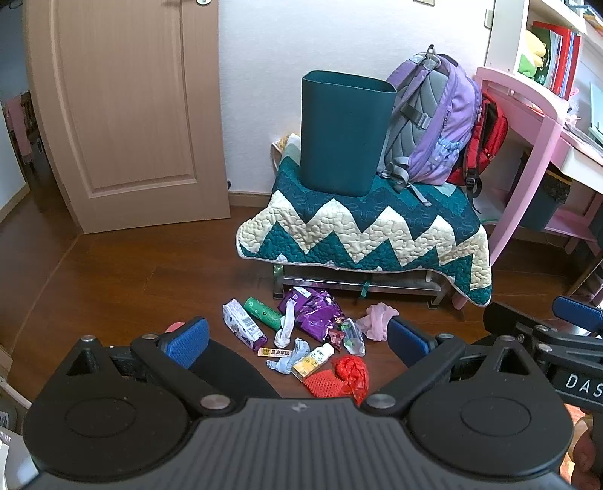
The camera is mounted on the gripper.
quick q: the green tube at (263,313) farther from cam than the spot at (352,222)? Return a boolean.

true

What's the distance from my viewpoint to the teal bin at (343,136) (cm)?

61 centimeters

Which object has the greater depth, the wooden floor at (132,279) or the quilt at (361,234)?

the wooden floor

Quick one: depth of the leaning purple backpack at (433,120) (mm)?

660 millimeters

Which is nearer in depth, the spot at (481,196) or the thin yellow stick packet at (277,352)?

the thin yellow stick packet at (277,352)

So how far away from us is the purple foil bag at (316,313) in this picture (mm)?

854 millimeters

